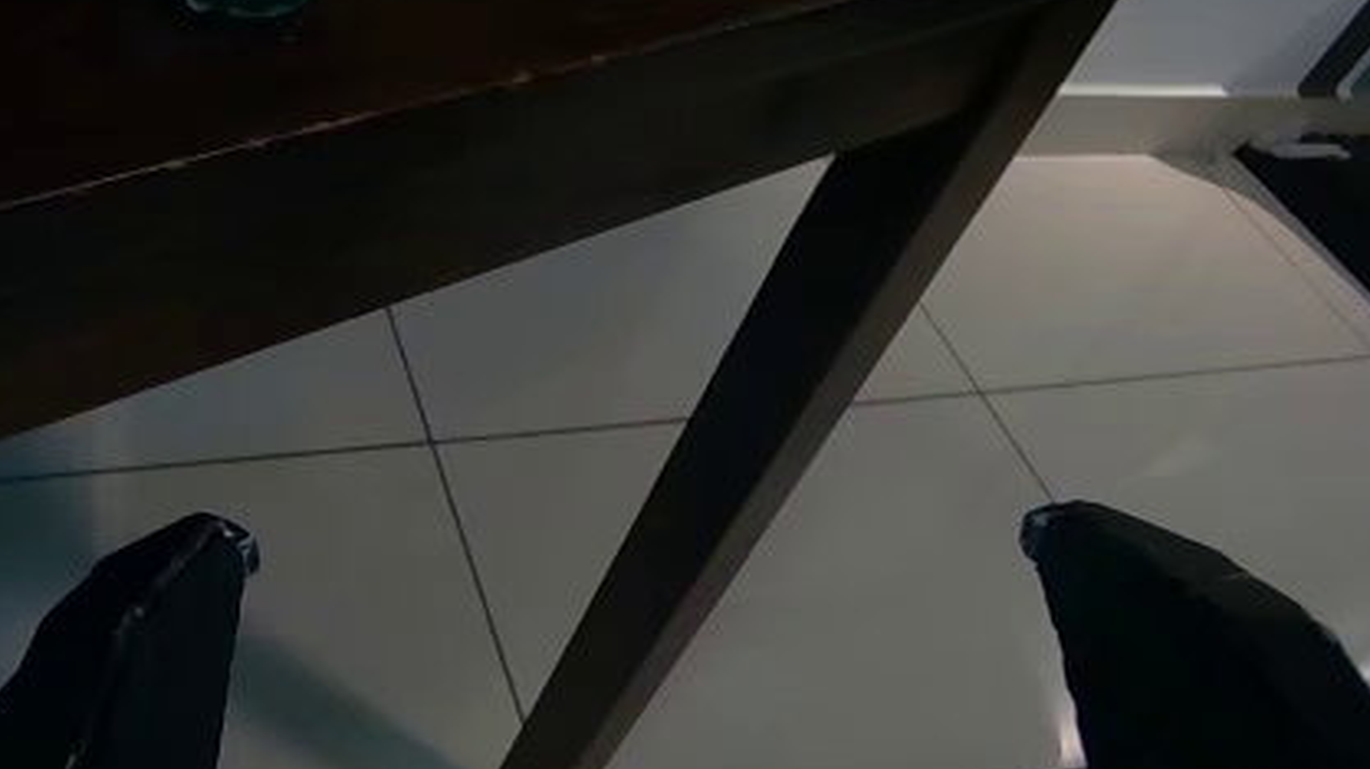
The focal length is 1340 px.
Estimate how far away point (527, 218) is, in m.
0.311
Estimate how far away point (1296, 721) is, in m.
0.077
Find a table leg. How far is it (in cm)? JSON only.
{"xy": [891, 205], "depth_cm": 48.2}
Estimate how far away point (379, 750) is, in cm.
95.4
